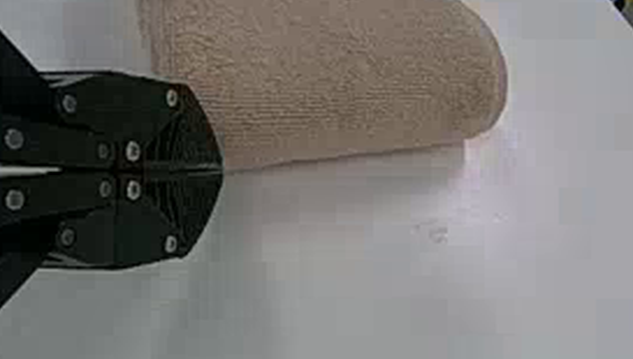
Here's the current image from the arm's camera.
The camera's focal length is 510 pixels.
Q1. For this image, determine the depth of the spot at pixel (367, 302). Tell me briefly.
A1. Around 21.6 cm.

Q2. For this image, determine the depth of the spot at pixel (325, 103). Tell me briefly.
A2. Around 25.0 cm.

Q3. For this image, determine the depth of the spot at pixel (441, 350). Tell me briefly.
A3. Around 20.9 cm.

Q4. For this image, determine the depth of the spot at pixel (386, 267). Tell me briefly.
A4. Around 22.8 cm.

